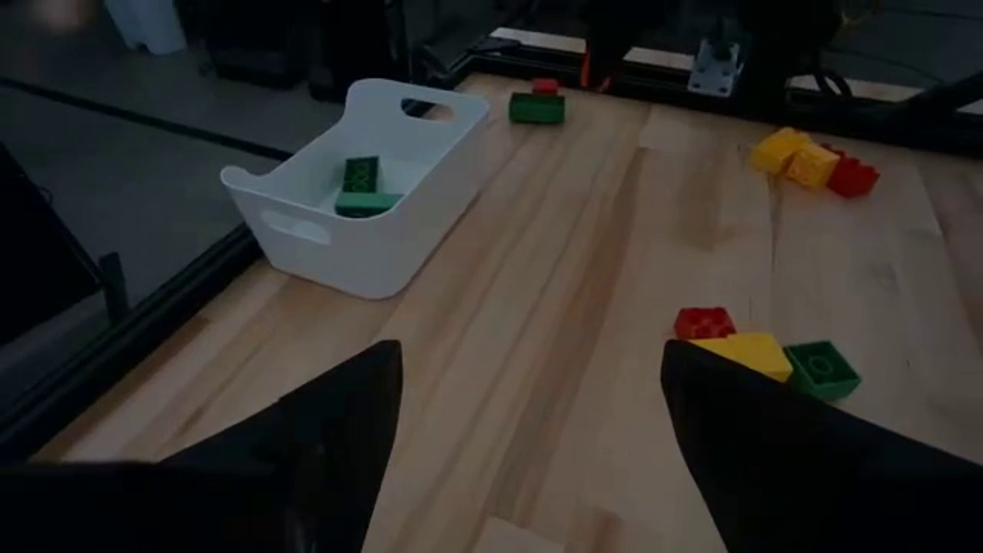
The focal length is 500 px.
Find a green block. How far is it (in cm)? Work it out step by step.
Pixel: (827, 378)
Endpoints: (791, 376), (851, 367)
Size in the image = √((851 - 791)² + (376 - 367)²) = 61 px
Real size ≈ 3.7 cm
Depth = focal length × real size / size in the image = 500 × 3.7 / 61 = 30.3 cm
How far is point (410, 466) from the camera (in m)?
0.279
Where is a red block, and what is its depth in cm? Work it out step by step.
Pixel: (701, 321)
Endpoints: (675, 323), (731, 323)
Size in the image = 731 - 675 = 56 px
Real size ≈ 3.6 cm
Depth = focal length × real size / size in the image = 500 × 3.6 / 56 = 32.1 cm
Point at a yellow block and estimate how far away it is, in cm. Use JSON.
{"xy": [773, 152], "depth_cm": 50.0}
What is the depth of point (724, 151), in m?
0.537
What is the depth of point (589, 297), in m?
0.376
